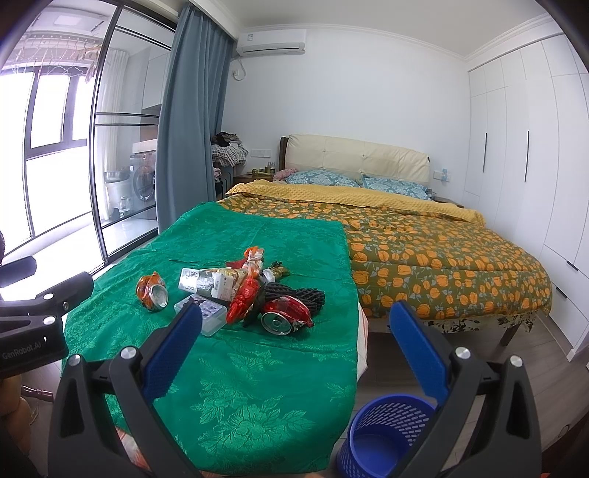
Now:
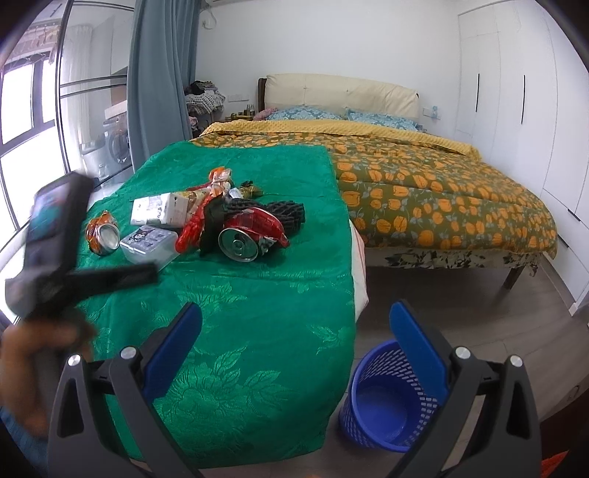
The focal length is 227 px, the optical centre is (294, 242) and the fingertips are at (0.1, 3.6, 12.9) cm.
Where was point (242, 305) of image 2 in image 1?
[280, 367]
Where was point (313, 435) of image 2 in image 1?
[322, 457]
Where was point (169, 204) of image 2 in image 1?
[220, 283]
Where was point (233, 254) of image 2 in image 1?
[271, 329]
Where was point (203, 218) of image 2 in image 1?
[248, 298]
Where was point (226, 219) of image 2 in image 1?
[266, 301]
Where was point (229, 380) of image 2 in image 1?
[272, 416]
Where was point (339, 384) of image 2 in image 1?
[342, 421]
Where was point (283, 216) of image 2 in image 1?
[309, 301]
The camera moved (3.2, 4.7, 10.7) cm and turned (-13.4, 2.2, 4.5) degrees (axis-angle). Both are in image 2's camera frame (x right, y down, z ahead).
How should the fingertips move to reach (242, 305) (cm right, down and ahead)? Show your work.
In image 1: (280, 367)
Lens distortion: significant, but it mostly cancels in the depth
Without the rotation = (280, 367) rotated by (13.4, -2.2, -4.5) degrees = (280, 306)
Disparity in x = 280 - 242 = 38 px
Pixels from centre = 280 - 294 = -14 px
Depth = (focal length * move right - pixels from centre * move ahead) / disparity = (227 * 3.2 - (-14) * 10.7) / 38 = (726.4 - (-149.8)) / 38 = 876.2 / 38 = 23.1 cm
Right of the camera ~ -5.5 cm
Down from the camera ~ 6.6 cm
From the fingertips = (right, down, depth) - fingertips = (-5.5, 6.6, 23.1) - (0.1, 3.6, 12.9) = (-5.6, 3.0, 10.2) cm
Between the fingers? no
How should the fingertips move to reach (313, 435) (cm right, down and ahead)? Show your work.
In image 1: (322, 457)
Lens distortion: too large to triangulate
Depth by eye ~ 16.3 cm
Right of the camera ~ 1.9 cm
Down from the camera ~ 19.2 cm
From the fingertips = (right, down, depth) - fingertips = (1.9, 19.2, 16.3) - (0.1, 3.6, 12.9) = (1.8, 15.6, 3.4) cm
Between the fingers? no
